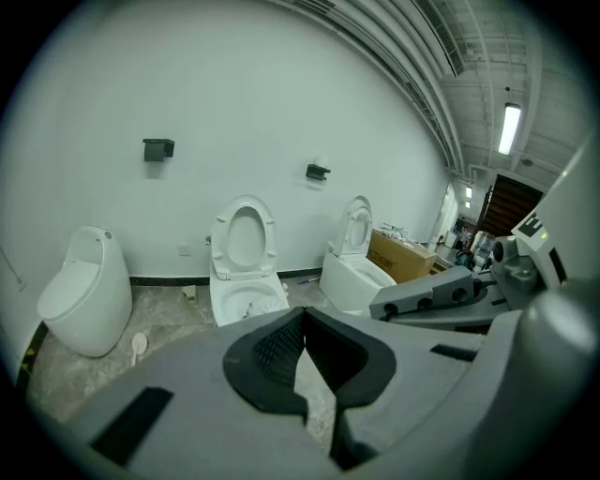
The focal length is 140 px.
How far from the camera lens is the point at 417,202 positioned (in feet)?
7.161

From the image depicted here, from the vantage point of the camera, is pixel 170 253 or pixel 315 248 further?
pixel 315 248

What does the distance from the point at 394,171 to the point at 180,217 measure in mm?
2317

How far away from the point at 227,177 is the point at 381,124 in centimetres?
168.5

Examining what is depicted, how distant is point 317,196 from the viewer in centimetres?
124.1

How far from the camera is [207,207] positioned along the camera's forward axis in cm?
87.6

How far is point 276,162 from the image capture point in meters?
0.971

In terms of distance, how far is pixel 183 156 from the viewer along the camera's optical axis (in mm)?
669

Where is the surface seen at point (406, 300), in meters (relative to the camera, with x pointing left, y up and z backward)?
(-0.088, -0.053, -0.097)

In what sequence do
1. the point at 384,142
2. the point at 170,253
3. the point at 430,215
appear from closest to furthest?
the point at 170,253, the point at 384,142, the point at 430,215

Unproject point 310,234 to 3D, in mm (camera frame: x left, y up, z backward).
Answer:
(-91, 31, -1380)

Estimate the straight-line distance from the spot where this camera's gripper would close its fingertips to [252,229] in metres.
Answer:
0.735

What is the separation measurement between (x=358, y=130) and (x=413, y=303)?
1596 millimetres

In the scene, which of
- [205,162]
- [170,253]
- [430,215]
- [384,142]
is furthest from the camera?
[430,215]

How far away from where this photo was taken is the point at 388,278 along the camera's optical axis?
3.410 feet

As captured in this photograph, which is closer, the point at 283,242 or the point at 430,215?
the point at 283,242

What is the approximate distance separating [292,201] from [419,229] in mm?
3194

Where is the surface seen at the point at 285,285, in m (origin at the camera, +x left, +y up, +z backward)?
(0.156, -0.465, -1.336)

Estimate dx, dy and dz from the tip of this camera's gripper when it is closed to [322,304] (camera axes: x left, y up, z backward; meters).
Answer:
(-0.182, -0.560, -1.118)

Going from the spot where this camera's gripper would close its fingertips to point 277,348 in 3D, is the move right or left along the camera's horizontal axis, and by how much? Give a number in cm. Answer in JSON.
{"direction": "left", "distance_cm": 2.2}

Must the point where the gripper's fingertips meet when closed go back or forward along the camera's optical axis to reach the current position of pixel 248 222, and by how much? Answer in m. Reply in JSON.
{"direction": "forward", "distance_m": 0.654}

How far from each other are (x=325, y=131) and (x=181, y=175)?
3.761ft

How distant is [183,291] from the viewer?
0.846 m

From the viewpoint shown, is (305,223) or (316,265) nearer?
(305,223)

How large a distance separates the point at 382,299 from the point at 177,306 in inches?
51.06

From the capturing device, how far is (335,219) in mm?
1442

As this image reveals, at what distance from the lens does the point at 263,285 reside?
30.22 inches
